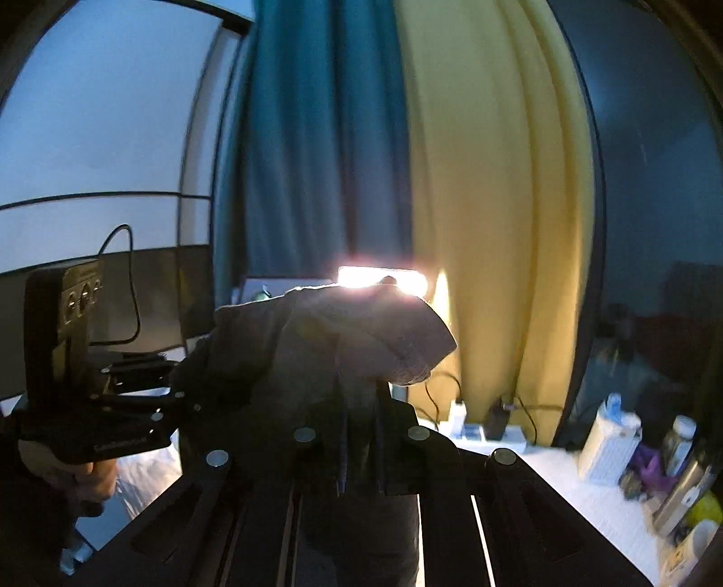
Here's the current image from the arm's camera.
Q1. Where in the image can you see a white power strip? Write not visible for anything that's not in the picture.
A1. (493, 440)

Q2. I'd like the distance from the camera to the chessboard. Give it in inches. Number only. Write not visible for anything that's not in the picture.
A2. not visible

